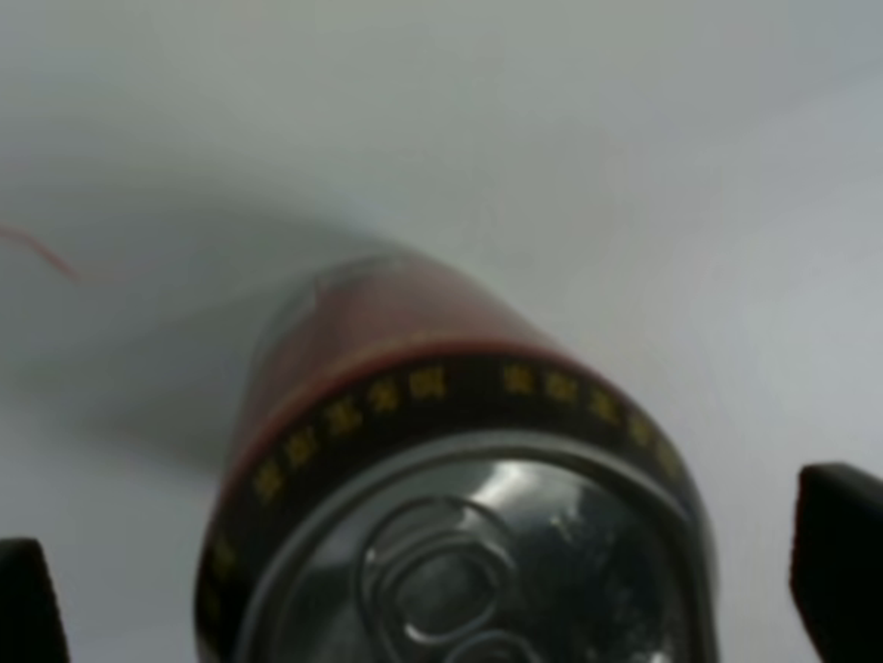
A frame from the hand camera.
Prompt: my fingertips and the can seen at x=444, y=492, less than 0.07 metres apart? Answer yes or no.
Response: Yes

